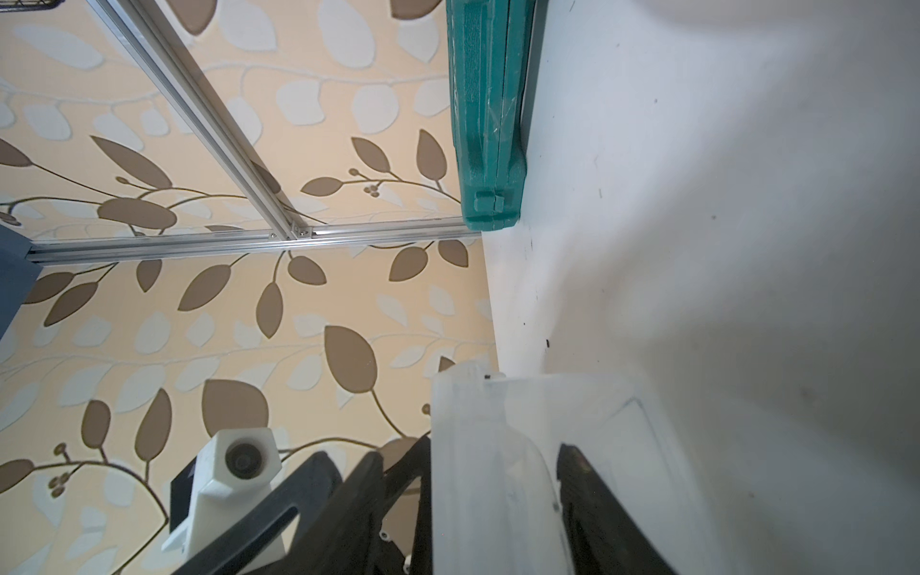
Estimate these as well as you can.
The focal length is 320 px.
**Compute the left/right, up/down and forward/back components of the move to the teal tool case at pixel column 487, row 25, in the hand frame. Answer in a sentence.**
I can touch the teal tool case with my fingertips by moving 0.010 m to the right, 0.130 m up and 0.170 m forward.

